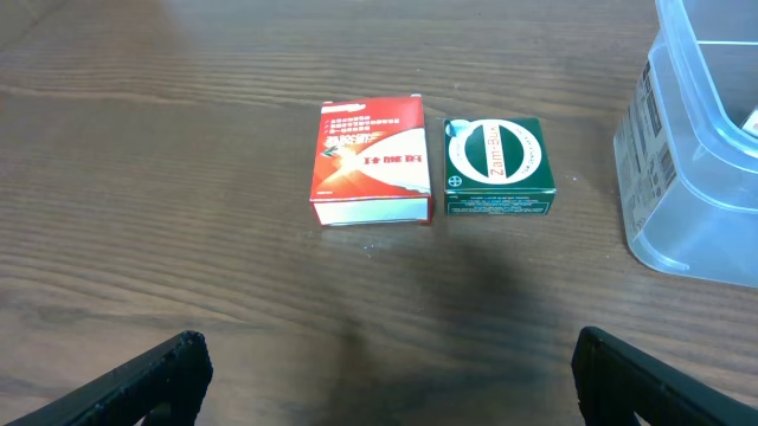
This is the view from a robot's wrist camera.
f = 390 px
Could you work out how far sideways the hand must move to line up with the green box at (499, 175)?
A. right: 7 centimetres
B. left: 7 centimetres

A.

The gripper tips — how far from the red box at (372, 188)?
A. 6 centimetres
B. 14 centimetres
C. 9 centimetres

B.

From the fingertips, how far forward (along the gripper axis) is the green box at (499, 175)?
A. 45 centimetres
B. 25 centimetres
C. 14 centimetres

C.

